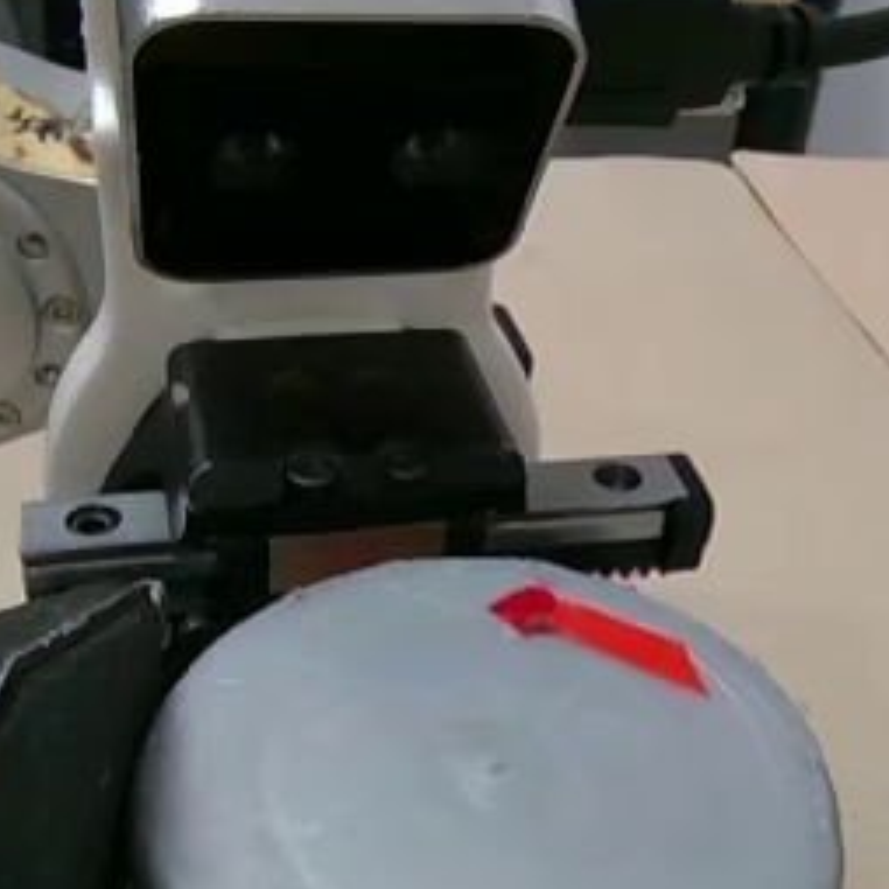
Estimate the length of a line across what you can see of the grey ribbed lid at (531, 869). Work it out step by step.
Actual size ≈ 4.4 cm
Opposite edges: (138, 869), (838, 869)
Size in the image = 838 − 138 = 700 px
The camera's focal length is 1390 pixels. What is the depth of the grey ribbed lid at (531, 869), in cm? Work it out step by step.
Distance = focal length × actual size / size in the image = 1390 × 4.4 / 700 = 8.7 cm
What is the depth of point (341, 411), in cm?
15.1
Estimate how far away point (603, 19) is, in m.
0.139
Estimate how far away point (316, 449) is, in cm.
14.6
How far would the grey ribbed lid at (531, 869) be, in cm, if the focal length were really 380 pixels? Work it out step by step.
Distance = focal length × actual size / size in the image = 380 × 4.4 / 700 = 2.4 cm
